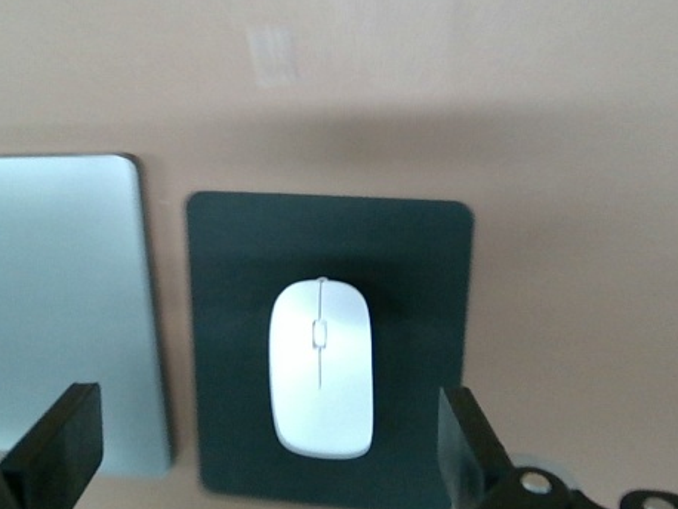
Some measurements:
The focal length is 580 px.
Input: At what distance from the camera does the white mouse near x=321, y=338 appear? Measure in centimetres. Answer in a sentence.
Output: It's 31.3 centimetres away.
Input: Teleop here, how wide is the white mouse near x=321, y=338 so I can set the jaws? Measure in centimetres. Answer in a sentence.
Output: I'd say 5.6 centimetres.
